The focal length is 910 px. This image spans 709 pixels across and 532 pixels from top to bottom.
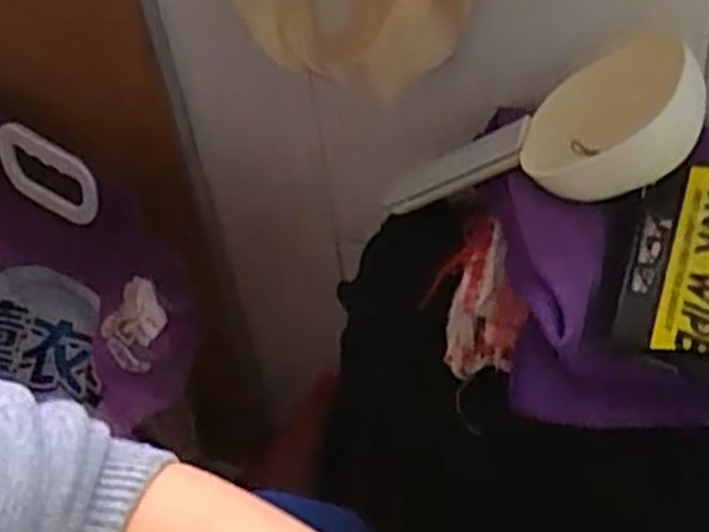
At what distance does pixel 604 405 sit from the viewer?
420 mm

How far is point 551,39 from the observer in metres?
0.51

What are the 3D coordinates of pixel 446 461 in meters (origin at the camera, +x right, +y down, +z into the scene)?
(0.057, 0.121, 0.560)

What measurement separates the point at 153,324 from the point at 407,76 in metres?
0.25

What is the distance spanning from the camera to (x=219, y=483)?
31.9cm

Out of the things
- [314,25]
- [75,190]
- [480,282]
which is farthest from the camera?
[75,190]

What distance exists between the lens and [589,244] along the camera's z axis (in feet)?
1.42

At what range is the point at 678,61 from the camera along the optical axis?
0.41m

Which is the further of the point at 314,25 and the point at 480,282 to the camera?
the point at 314,25

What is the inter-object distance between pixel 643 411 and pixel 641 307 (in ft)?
0.16

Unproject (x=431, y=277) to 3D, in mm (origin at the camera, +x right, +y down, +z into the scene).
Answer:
(44, 6, 511)

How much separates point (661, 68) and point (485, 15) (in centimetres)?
11.6

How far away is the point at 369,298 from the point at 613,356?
163mm

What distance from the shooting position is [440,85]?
0.54m

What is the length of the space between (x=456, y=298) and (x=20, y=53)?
388 millimetres

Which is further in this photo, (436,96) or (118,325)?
(118,325)

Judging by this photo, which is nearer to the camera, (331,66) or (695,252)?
(695,252)

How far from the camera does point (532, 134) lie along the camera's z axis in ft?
1.53

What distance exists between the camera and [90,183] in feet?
2.11

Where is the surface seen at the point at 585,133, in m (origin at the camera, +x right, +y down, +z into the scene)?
(0.114, -0.066, 0.445)

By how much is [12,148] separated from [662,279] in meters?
0.47

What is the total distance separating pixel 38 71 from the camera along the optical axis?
679 mm

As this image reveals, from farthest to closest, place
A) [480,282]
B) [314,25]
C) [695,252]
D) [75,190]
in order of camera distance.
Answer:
[75,190], [314,25], [480,282], [695,252]
